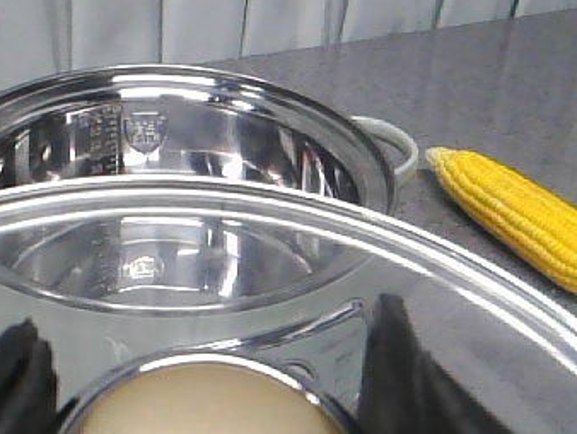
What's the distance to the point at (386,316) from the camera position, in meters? 0.123 meters
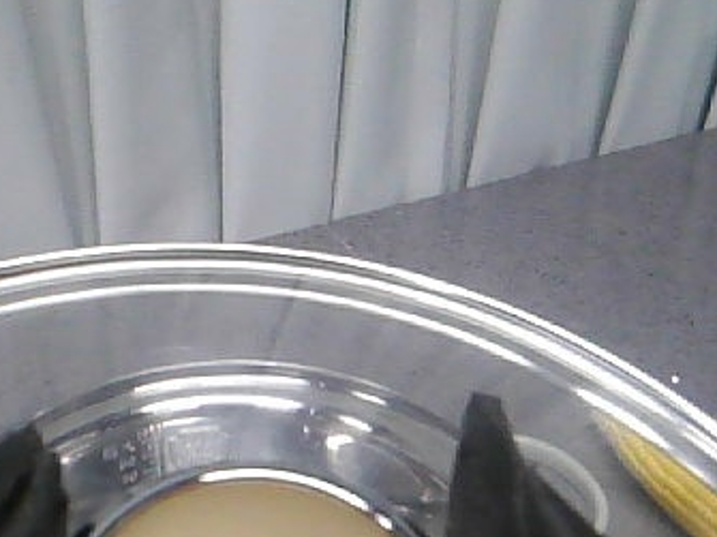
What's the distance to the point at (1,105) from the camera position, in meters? 0.626 meters
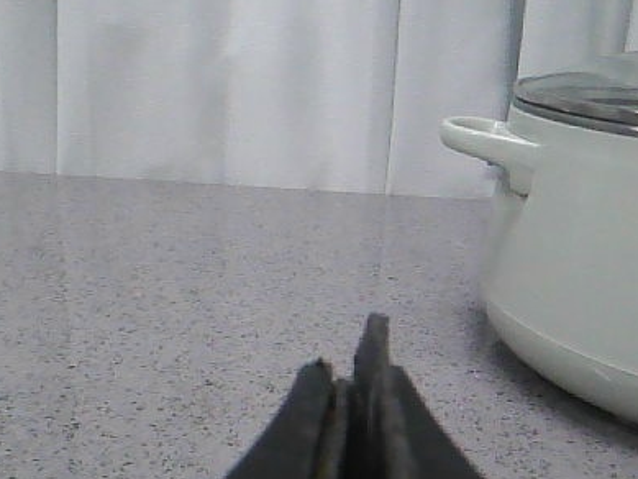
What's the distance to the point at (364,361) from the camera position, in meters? 0.130 meters
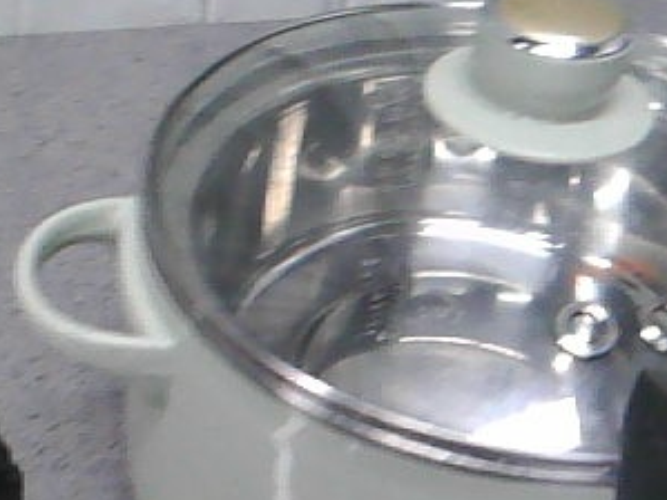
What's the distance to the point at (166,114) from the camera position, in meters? 0.358 meters
